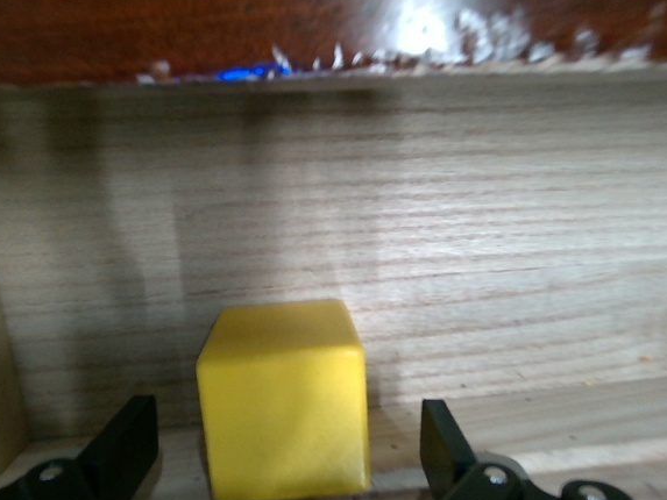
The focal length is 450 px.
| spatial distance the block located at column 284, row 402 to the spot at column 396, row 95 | 4.5 in |
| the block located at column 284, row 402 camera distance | 5.3 in |
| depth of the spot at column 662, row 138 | 7.2 in |
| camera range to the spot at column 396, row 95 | 6.6 in |
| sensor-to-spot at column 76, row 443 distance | 6.9 in |
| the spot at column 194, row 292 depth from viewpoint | 6.8 in |
